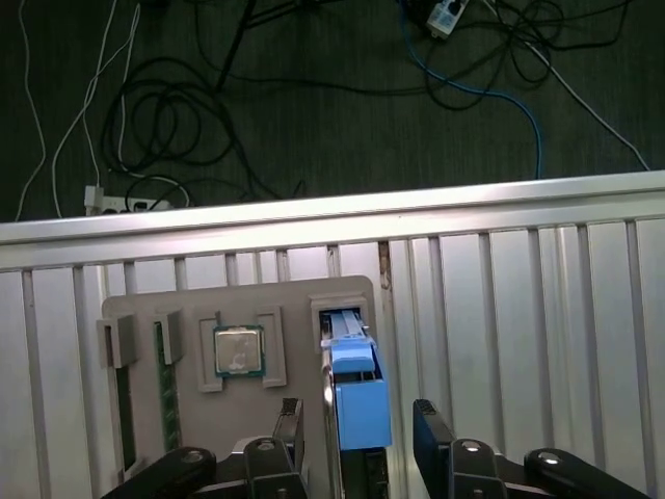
Question: To set a sponge in the same half of the image as the part of the grey parts holder at pixel [220, 411], should the robot put it in the right or left half?
Answer: left

Question: Would a gripper nudging the grey parts holder at pixel [220, 411] straight to the image's vertical midline push it left or right?
Answer: right

